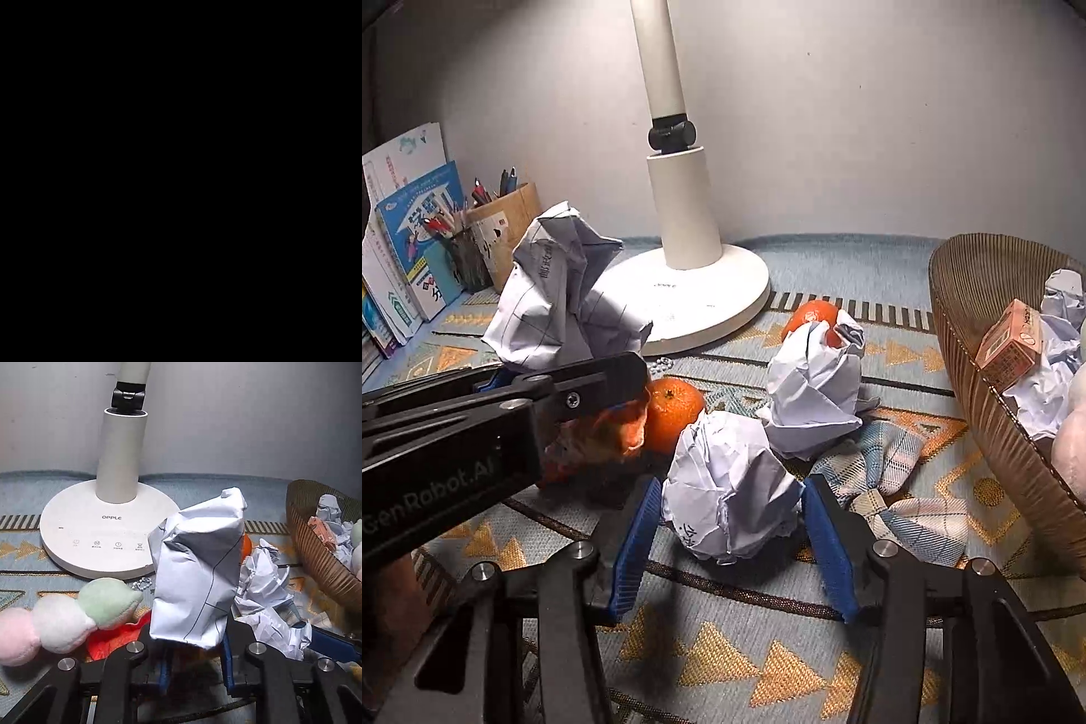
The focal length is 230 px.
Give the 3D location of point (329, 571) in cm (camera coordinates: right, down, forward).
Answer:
(13.9, 2.6, 18.1)

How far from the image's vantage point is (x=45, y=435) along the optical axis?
0.236 meters

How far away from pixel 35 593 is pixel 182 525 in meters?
0.153

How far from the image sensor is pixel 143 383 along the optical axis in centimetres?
17.2

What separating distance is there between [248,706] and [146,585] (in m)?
0.128

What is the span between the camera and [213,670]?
146 mm

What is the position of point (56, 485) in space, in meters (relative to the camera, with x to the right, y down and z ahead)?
(-0.169, -0.077, 0.269)

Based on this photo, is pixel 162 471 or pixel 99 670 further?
pixel 162 471

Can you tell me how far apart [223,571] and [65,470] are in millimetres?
288

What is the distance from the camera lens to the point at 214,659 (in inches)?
5.99

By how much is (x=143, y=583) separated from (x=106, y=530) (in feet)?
0.204

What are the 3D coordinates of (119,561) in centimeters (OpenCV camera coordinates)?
(-5.1, 1.5, 18.4)

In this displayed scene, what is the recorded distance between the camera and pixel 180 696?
127mm

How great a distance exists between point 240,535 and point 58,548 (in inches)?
6.39

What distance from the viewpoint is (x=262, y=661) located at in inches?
2.73

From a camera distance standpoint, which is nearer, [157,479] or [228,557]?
[228,557]

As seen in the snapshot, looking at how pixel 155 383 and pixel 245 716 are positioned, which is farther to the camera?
pixel 155 383

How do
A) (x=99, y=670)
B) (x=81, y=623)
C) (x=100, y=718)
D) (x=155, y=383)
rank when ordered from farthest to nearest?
(x=155, y=383), (x=81, y=623), (x=99, y=670), (x=100, y=718)

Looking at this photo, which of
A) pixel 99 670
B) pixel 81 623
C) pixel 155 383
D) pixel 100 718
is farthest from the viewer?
pixel 155 383

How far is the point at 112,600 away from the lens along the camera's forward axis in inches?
5.19

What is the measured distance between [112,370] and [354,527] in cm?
34.3

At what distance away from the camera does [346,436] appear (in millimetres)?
316

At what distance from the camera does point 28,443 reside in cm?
23.5
